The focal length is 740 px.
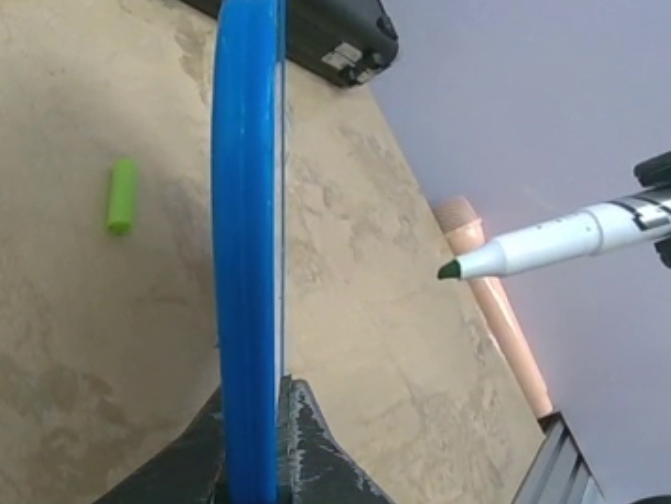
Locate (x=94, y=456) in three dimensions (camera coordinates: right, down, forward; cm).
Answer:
(-9.3, 7.8, 27.5)

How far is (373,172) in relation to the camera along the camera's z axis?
64.6 cm

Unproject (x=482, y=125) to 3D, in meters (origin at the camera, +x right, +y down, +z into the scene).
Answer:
(0.144, -0.125, 0.735)

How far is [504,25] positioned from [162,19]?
0.372 meters

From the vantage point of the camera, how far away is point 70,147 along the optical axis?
34.3cm

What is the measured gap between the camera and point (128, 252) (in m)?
0.343

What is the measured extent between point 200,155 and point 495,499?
34.1 cm

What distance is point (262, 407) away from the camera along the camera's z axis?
8.0 centimetres

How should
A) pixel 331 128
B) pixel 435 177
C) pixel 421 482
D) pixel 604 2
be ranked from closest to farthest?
pixel 421 482 < pixel 331 128 < pixel 604 2 < pixel 435 177

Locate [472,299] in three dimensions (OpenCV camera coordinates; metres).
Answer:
(0.131, 0.047, 0.710)

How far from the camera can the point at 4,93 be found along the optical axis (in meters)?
0.323

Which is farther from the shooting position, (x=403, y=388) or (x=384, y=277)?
(x=384, y=277)

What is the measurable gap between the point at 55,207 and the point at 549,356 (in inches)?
21.92

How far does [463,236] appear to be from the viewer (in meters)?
0.726

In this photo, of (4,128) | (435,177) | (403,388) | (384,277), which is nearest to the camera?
(4,128)

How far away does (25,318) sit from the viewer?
0.277 m

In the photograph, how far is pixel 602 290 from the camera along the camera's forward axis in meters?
0.710

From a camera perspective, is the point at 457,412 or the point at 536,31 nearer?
the point at 457,412

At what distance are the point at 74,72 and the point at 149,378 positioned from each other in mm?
164

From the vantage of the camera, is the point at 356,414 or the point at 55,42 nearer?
the point at 55,42

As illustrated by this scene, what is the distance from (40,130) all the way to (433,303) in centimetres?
37.7

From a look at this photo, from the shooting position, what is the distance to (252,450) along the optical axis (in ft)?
0.269
